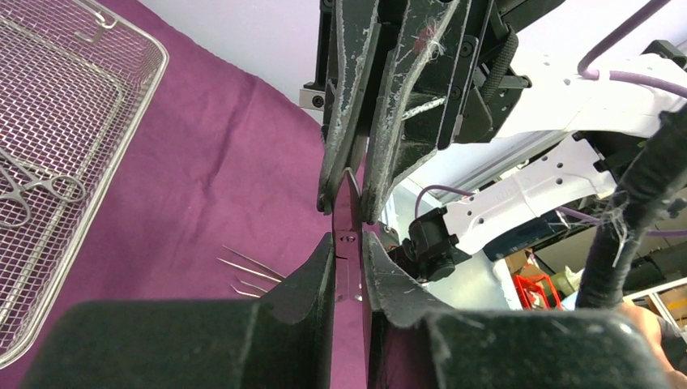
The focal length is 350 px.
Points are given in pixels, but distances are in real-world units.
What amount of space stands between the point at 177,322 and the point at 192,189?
408 millimetres

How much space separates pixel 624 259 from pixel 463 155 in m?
0.460

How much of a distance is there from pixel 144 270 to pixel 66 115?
17.5 cm

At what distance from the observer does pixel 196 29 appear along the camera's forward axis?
0.571 metres

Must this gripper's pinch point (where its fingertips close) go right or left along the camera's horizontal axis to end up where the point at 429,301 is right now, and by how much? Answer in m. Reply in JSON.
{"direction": "right", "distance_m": 0.018}

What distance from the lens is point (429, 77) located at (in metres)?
0.147

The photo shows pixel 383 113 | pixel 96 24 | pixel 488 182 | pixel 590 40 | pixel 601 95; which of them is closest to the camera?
pixel 383 113

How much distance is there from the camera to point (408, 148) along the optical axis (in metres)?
0.150

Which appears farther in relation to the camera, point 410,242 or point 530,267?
point 530,267

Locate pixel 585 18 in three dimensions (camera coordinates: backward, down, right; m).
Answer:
(-0.556, -0.284, 0.380)

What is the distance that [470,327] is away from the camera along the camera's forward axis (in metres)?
0.033

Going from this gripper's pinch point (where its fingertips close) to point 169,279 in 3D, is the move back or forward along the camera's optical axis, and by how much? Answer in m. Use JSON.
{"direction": "forward", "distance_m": 0.184}

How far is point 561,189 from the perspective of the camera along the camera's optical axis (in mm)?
406

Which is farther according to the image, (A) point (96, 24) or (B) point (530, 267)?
(B) point (530, 267)

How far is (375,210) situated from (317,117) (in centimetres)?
62.5

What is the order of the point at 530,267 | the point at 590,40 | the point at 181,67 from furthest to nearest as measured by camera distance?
the point at 530,267
the point at 590,40
the point at 181,67

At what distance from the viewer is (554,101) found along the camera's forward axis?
28.4 centimetres

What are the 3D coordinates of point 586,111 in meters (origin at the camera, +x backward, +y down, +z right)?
(-0.300, -0.072, 0.205)

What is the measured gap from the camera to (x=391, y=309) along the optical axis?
7.0 cm

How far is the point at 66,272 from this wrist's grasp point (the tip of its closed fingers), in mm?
200

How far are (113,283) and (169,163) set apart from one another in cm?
15.1

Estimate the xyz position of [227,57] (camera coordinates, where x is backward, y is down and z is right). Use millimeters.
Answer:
(-609, -239, -213)

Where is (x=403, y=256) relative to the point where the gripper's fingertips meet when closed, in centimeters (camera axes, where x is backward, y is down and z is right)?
(-39.1, 7.6, 8.3)

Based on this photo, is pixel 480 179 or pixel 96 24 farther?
pixel 480 179

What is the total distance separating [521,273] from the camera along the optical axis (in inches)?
106.41

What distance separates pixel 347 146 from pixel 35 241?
1.010ft

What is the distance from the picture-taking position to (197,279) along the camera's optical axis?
13.86 inches
